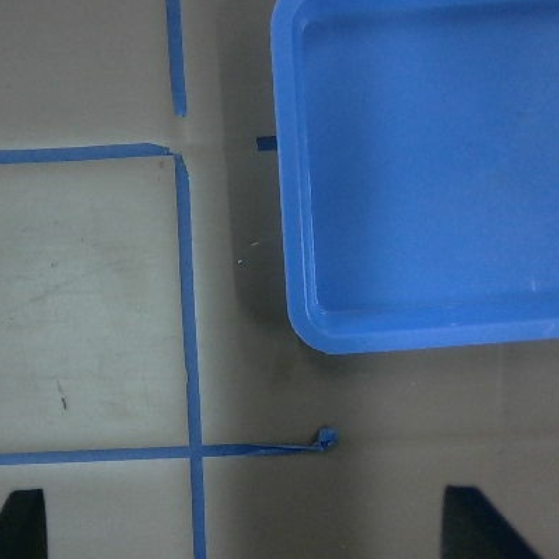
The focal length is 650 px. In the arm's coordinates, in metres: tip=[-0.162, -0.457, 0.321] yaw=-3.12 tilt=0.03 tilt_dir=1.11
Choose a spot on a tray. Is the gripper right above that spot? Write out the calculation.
Tray: pixel (460, 94)
Where the gripper would land: (222, 276)
Gap right in the picture: about 0.174 m
Gap up in the picture: about 0.130 m
Picture right, in the arm's axes = (cos(yaw), sin(yaw)) = (cos(-3.12), sin(-3.12)) = (-1.000, -0.022)
Picture up, in the arm's axes = (-sin(yaw), cos(yaw)) = (0.022, -1.000)
Move = gap right * picture right + gap up * picture up = 0.174 * (-1.000, -0.022) + 0.130 * (0.022, -1.000) = (-0.171, -0.134) m
Goal = tip + move = (-0.162, -0.457) + (-0.171, -0.134) = (-0.333, -0.591) m
Length of the move = sqrt((-0.171)^2 + (-0.134)^2) = 0.217 m
Lined up (within 0.02 m)? 0.217 >= 0.02, so no
